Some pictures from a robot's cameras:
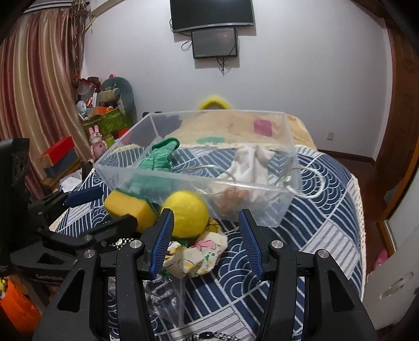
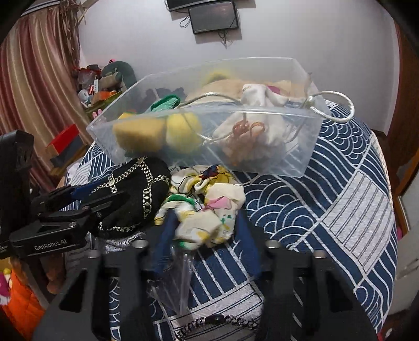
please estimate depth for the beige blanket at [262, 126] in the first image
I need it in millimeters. 248 mm.
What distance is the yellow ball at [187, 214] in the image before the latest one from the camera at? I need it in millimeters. 145 mm.
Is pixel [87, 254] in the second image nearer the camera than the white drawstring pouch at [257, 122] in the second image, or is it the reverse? Pixel [87, 254] in the second image.
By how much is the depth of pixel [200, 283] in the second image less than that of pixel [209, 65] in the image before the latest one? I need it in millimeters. 1160 mm.
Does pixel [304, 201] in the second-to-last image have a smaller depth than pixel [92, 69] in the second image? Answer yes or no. Yes.
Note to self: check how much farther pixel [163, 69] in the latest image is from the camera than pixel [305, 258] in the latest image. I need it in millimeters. 1301 mm.
